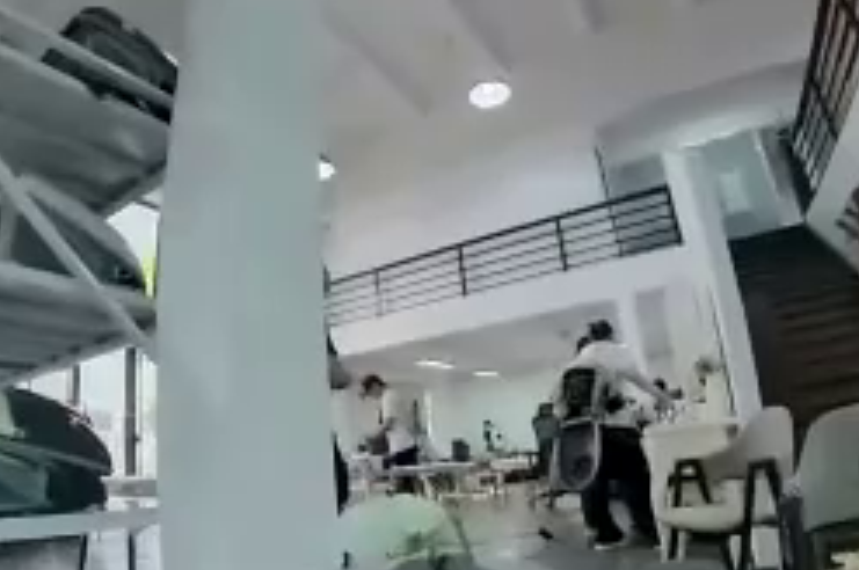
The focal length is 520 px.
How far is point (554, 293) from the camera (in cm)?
669.3
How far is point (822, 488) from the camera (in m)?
1.009
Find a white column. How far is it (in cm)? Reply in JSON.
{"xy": [248, 495], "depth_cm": 78.0}
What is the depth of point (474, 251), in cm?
723.8
